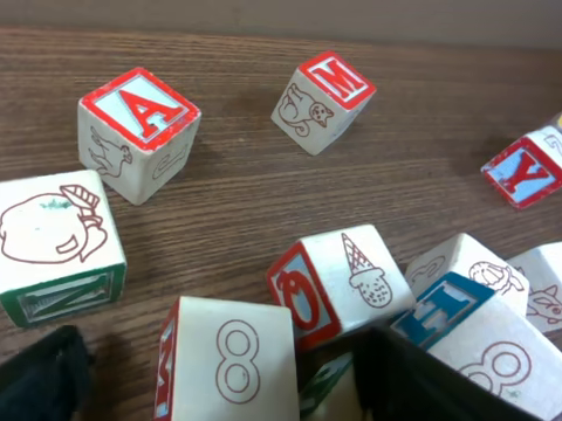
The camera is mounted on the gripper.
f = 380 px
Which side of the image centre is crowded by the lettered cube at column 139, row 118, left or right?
Left.

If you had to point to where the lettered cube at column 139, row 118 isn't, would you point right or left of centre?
Right.

